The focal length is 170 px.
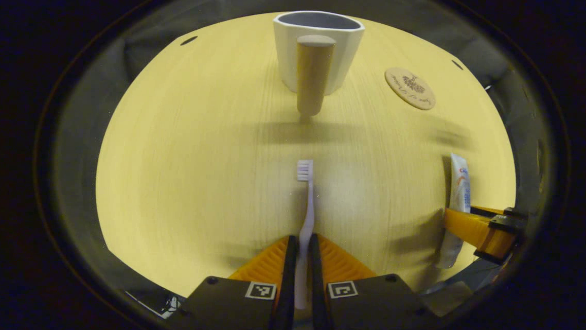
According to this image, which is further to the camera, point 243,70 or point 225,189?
point 243,70

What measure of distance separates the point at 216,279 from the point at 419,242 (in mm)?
197

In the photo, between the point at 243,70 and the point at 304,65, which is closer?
the point at 304,65

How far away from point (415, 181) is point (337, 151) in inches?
3.91

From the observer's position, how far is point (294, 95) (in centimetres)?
17.1

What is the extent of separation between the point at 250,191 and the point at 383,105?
0.608 ft

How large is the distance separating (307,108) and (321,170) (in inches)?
2.50

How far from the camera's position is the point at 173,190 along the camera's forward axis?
14.8cm

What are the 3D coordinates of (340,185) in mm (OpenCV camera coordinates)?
(43, 21, 145)

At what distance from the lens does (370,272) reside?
0.072 metres

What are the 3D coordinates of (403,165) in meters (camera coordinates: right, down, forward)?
(0.118, 0.000, 0.149)

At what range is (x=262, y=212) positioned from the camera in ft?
0.460

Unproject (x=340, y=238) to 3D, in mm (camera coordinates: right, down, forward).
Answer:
(43, 76, 132)

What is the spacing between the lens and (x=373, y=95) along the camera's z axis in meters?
0.170

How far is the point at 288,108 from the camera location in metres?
0.166

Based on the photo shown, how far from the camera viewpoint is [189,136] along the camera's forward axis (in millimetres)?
164

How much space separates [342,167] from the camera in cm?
14.9

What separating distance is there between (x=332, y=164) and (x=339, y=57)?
4.49 inches

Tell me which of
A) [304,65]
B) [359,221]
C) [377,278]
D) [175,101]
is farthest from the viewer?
[175,101]

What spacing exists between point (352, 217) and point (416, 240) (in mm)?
93

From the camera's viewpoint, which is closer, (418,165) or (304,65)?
(304,65)

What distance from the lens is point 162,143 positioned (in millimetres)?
164

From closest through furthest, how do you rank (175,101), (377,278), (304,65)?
(377,278)
(304,65)
(175,101)
